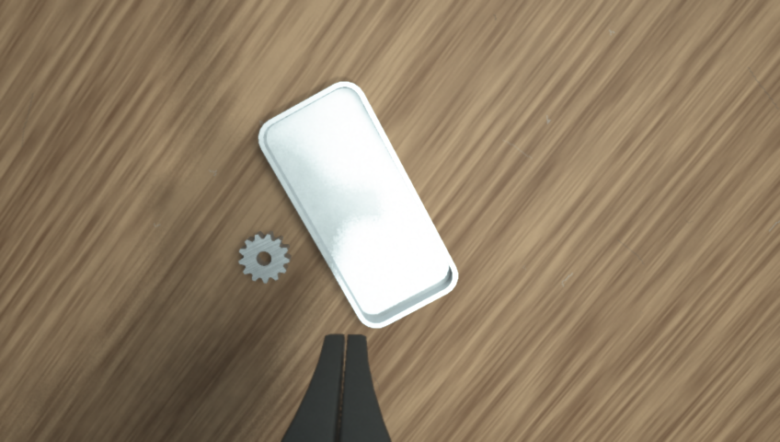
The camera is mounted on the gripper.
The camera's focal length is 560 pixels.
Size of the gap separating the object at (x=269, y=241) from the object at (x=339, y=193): 12 millimeters
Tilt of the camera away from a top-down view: 11 degrees
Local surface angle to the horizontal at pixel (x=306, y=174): 0 degrees
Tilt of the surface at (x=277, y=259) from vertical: 90 degrees
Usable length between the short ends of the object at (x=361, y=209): 95 millimeters
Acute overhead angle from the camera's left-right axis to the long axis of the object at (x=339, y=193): 62 degrees
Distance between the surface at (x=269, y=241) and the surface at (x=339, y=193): 36 millimeters
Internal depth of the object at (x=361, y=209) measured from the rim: 8 millimeters
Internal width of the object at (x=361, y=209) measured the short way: 43 millimeters
